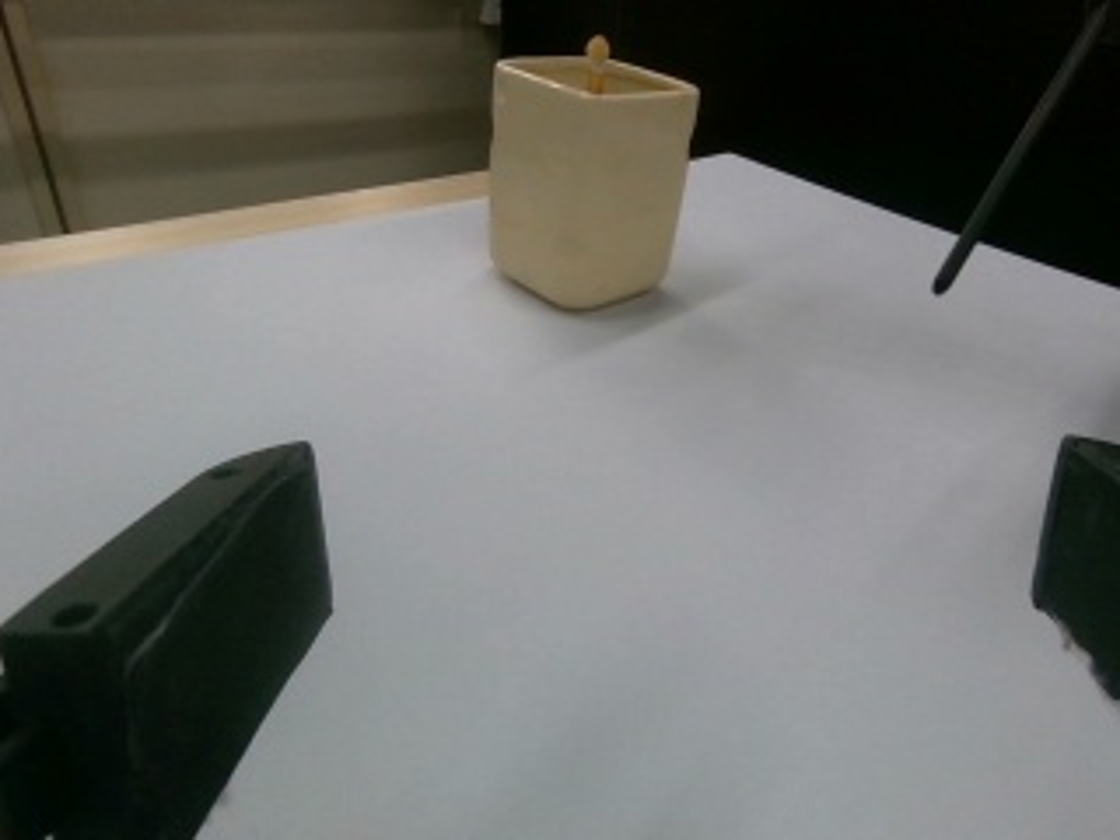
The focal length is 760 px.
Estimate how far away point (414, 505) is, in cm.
26.3
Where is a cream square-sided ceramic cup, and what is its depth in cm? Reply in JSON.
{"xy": [586, 148], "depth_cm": 34.5}
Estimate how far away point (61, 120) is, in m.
1.22
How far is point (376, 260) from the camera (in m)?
0.42
